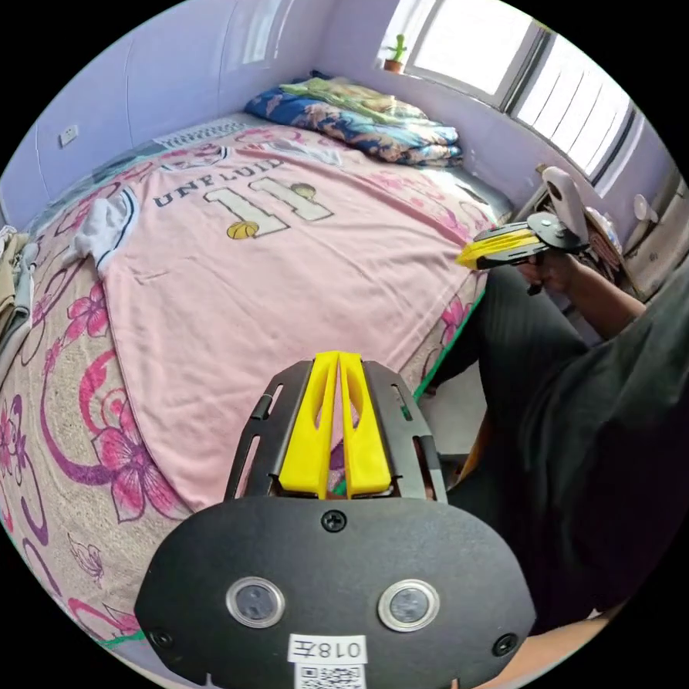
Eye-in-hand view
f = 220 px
distance from camera to pixel (346, 281) - 0.276m
direct distance pixel (530, 305)–pixel (168, 442) - 0.625m
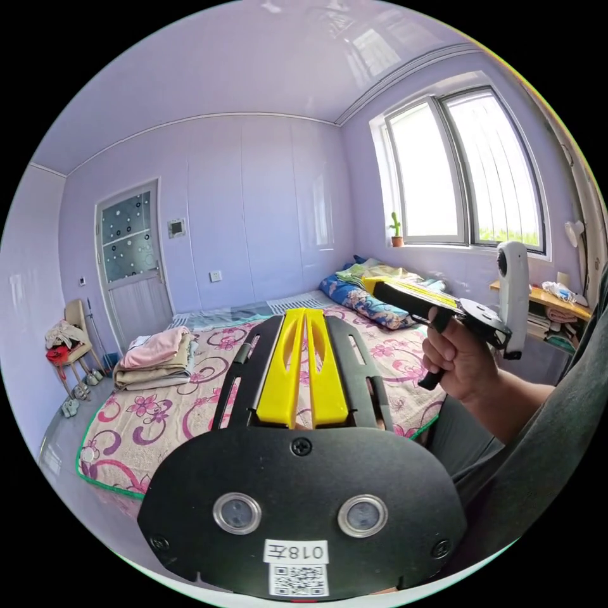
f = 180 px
distance from camera to pixel (147, 306) - 1.533m
direct distance pixel (358, 216)–pixel (335, 375) - 2.414m
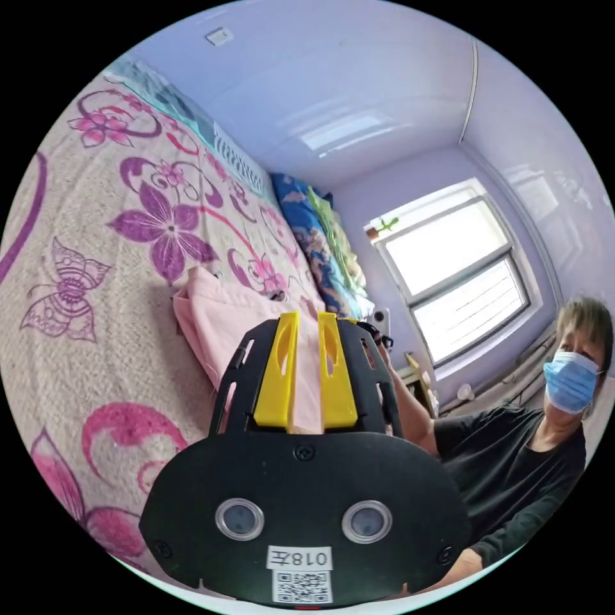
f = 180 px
distance from camera to pixel (451, 258) - 1.361m
direct distance pixel (336, 325)–pixel (316, 174) - 1.788m
